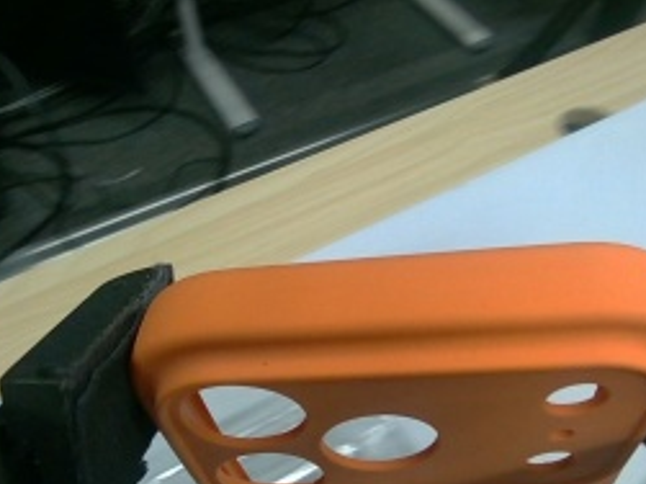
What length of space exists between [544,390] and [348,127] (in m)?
1.45

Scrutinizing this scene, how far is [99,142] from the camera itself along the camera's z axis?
58.47 inches

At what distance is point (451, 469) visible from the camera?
0.08m

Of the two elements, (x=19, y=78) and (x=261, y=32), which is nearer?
(x=19, y=78)

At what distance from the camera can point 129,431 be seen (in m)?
0.08

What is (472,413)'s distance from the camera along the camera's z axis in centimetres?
7.0

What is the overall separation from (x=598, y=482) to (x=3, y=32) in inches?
66.78

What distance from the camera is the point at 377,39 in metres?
1.71

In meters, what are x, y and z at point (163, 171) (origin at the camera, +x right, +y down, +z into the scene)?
(-0.395, -0.175, 1.413)

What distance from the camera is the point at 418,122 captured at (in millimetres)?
471

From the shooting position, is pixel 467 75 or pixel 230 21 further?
pixel 230 21

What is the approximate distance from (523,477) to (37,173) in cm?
154.5

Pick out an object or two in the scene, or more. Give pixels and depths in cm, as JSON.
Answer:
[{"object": "orange phone case", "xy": [415, 379], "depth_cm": 6.5}]

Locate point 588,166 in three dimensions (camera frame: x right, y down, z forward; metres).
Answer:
(0.194, -0.055, 0.402)

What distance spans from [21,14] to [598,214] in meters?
1.46

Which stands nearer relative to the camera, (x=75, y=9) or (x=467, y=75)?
(x=75, y=9)

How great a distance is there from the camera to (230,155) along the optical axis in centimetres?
143.4

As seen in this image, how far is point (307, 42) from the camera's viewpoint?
170.5 centimetres
